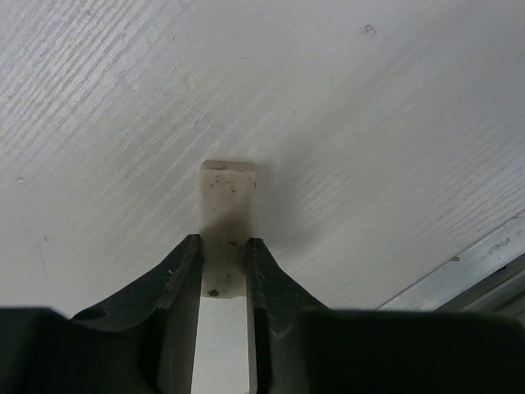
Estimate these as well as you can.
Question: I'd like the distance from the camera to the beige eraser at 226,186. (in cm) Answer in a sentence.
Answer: The camera is separated from the beige eraser at 226,186 by 13.7 centimeters.

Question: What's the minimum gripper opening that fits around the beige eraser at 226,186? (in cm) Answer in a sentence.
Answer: The estimated width of the beige eraser at 226,186 is 1.9 centimeters.

